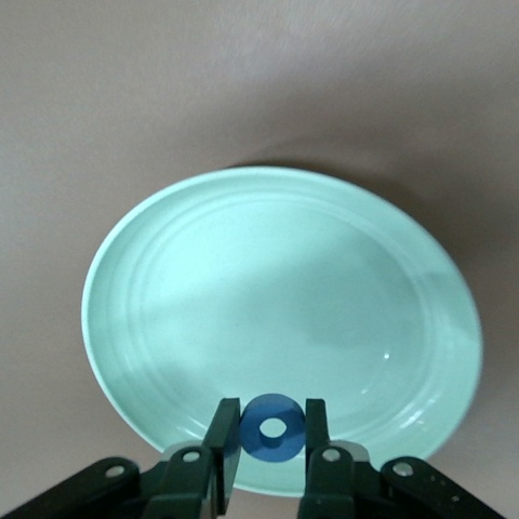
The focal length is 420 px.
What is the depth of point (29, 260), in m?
0.23
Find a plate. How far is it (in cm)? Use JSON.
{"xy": [247, 283], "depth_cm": 21.5}
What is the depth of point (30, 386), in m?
0.27
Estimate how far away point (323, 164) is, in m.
0.19
